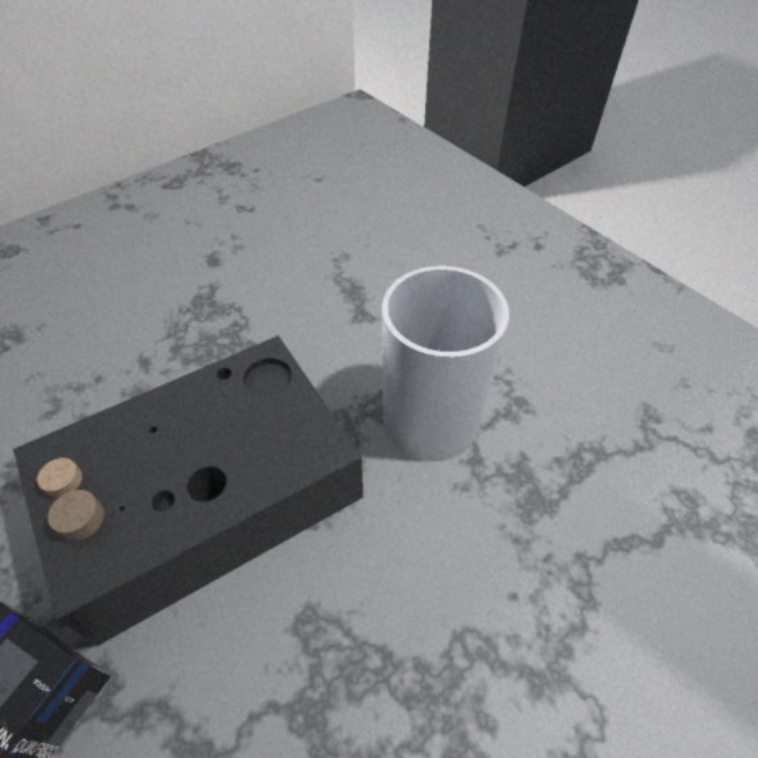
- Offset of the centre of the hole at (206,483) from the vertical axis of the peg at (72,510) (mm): 86
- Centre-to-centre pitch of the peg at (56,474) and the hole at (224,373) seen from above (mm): 139
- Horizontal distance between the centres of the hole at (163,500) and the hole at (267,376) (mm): 126
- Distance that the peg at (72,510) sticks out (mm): 14
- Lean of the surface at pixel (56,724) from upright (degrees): 0
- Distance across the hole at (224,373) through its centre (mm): 12
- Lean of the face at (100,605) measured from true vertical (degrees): 0
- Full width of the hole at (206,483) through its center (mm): 28
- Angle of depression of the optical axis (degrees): 52
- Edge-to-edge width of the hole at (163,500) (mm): 16
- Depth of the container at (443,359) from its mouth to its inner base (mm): 141
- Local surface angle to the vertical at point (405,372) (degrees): 0
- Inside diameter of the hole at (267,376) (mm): 40
